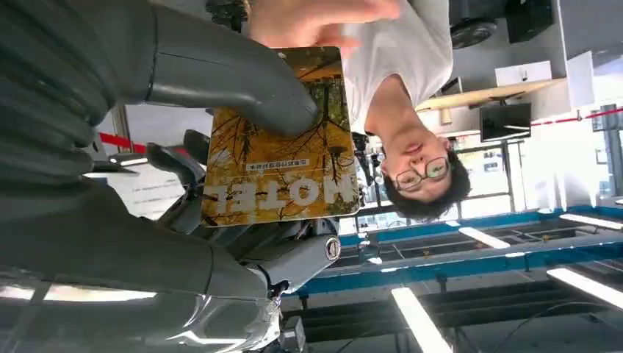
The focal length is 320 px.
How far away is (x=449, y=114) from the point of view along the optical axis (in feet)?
9.53

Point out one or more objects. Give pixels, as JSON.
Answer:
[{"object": "card", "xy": [283, 147]}]
